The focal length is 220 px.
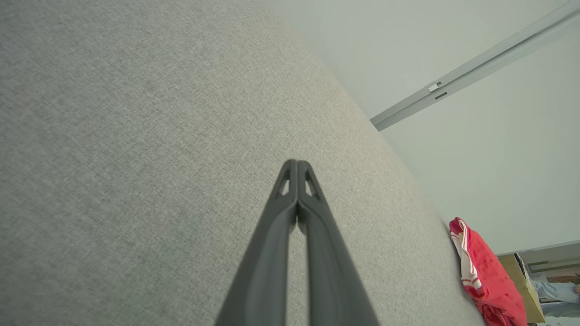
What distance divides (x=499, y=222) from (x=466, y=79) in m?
0.642

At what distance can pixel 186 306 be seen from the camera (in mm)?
126

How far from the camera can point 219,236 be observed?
0.152m

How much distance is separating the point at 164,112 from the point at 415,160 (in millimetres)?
903

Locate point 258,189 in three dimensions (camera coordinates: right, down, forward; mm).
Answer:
(-26, 27, 185)

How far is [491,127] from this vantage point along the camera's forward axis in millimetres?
688

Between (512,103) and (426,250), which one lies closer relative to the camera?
(426,250)

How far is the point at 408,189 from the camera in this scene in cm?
41.0

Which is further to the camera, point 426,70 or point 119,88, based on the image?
point 426,70

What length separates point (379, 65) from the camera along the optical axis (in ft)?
2.176

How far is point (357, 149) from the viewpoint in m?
0.334

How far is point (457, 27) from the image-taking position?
1.808ft

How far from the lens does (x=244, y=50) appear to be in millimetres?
248

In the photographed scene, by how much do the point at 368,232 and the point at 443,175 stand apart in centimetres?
76.8

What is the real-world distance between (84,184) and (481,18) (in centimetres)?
80.3

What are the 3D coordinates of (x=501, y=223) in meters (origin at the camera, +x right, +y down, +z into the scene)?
(0.867, 0.277, 0.863)

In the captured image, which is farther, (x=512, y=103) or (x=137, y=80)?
(x=512, y=103)

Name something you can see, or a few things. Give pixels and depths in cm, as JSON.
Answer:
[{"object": "cardboard box", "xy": [520, 280], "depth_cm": 96.9}]
